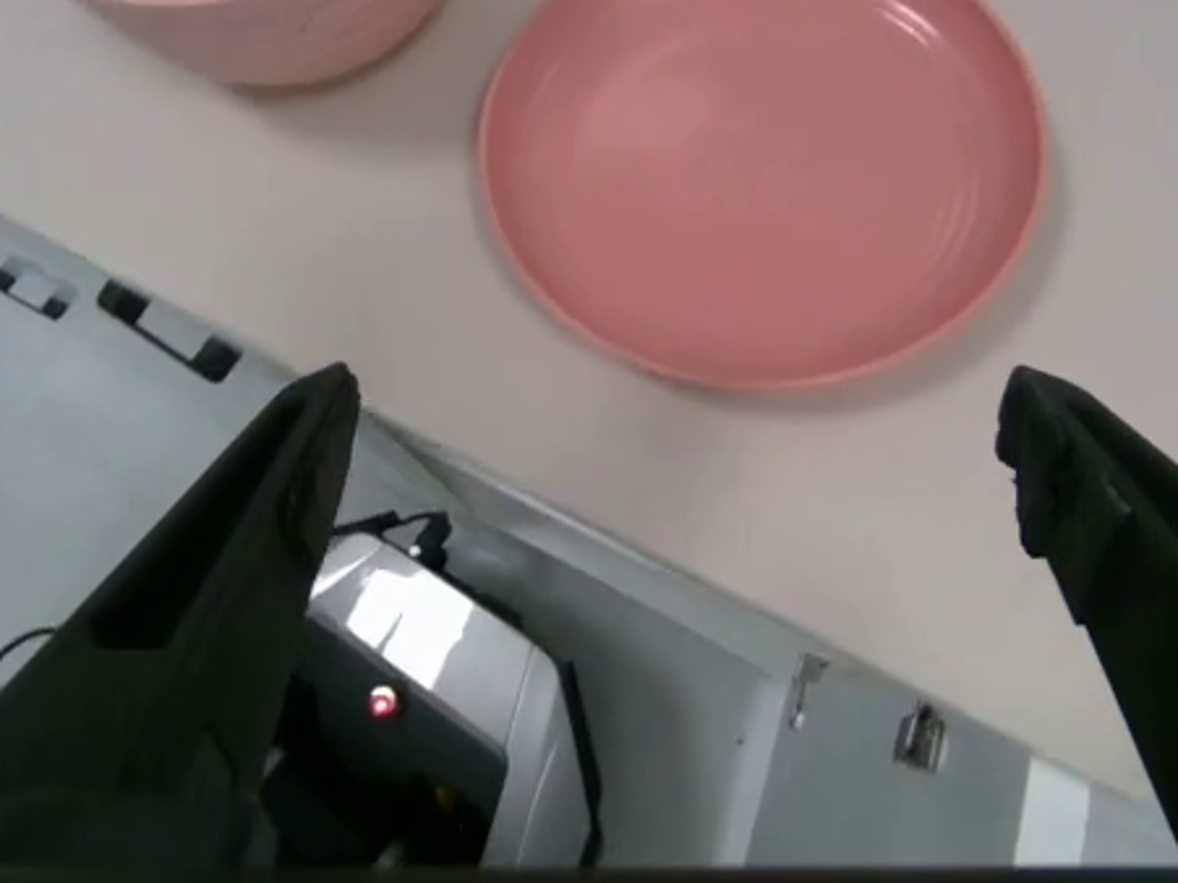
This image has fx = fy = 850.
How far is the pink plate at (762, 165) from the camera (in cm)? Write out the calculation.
Real size ≈ 16.7 cm
Opposite edges: (481, 165), (1043, 165)
Size in pixels = 1043 − 481 = 562 px
Depth = focal length × real size / size in pixels = 850 × 16.7 / 562 = 25.3 cm
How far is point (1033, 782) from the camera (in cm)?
21.2
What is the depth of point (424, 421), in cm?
25.8
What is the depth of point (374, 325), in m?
0.270
